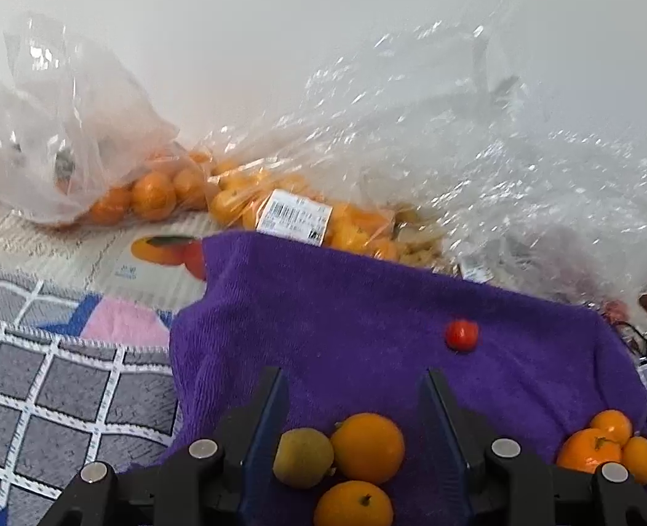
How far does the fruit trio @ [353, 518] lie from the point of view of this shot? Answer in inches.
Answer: 4.6 inches
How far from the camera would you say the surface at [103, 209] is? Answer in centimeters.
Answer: 26.2 centimeters
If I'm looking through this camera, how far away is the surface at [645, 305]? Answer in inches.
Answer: 19.8 inches
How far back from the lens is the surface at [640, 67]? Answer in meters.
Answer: 0.305 meters
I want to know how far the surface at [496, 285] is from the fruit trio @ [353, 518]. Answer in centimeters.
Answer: 24.2 centimeters
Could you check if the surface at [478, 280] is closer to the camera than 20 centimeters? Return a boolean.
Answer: False
